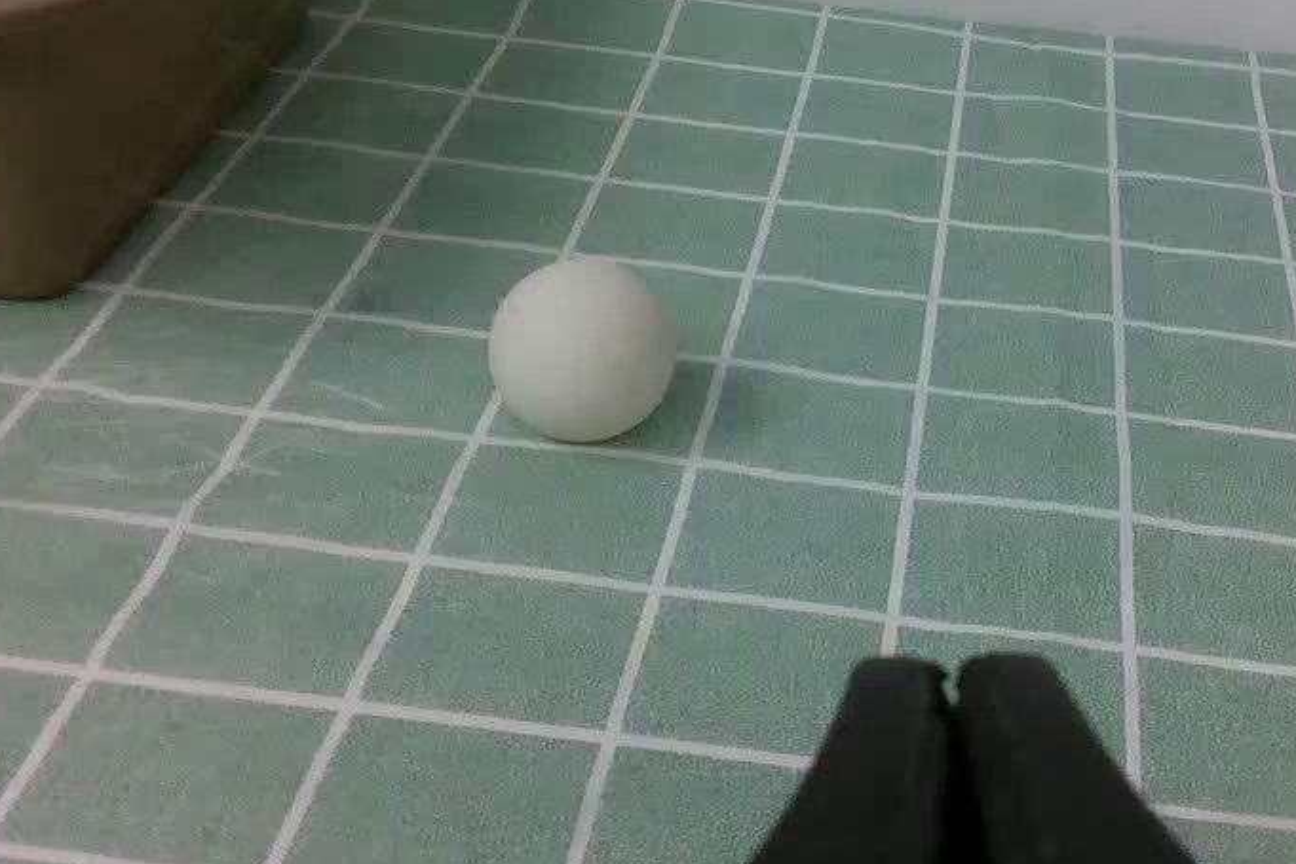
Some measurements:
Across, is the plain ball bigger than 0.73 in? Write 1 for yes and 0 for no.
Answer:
1
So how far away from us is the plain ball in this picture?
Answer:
14.3 in.
